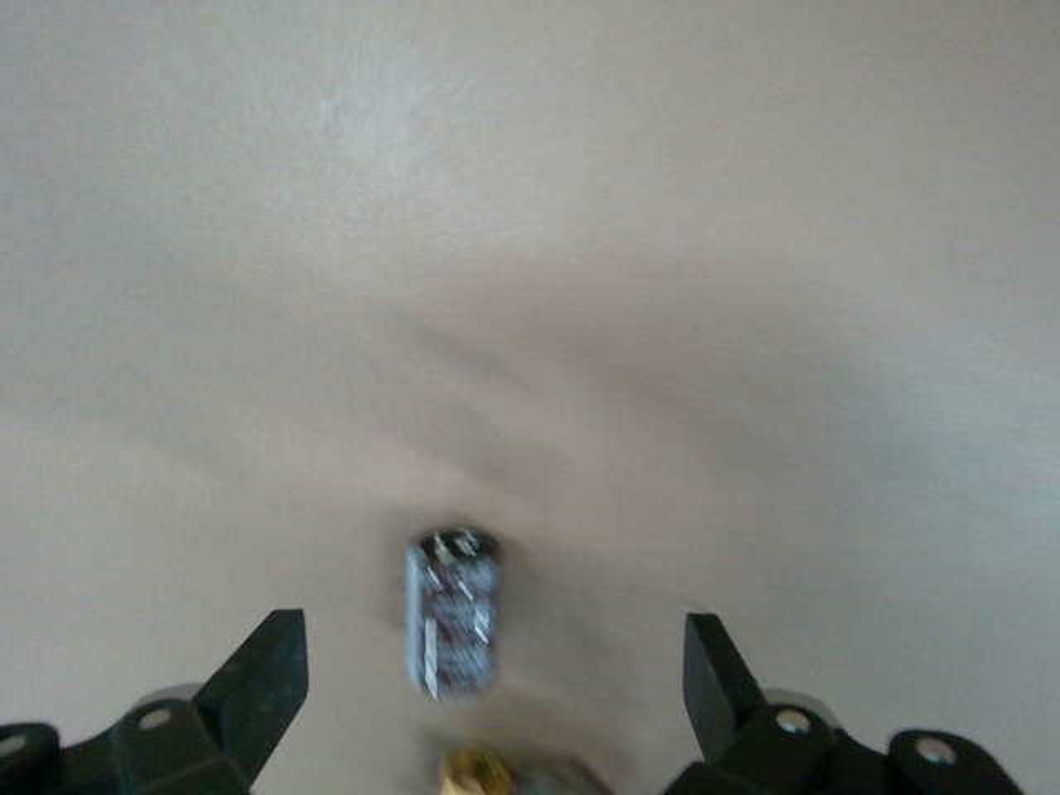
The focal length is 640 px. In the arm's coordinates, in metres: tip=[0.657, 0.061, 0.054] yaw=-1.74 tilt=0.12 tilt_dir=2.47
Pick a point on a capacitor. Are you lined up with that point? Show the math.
Capacitor: at (452, 611)
Spot straight below the gripper: (514, 554)
Offset right in the image ≈ -0.017 m
Offset up in the image ≈ -0.011 m
Image right, in the arm's axes = (cos(yaw), sin(yaw)) = (cos(-1.74), sin(-1.74)) = (-0.168, -0.986)
Image up, in the arm's axes = (-sin(yaw), cos(yaw)) = (0.986, -0.168)
Move = offset right * image right + offset up * image up = -0.017 * (-0.168, -0.986) + (-0.011) * (0.986, -0.168) = (-0.008, 0.019) m
New position = tip + move = (0.657, 0.061) + (-0.008, 0.019) = (0.649, 0.080) m
Length of the move = sqrt((-0.008)^2 + 0.019^2) = 0.021 m
Lined up (within 0.02 m)? 0.021 >= 0.02, so no
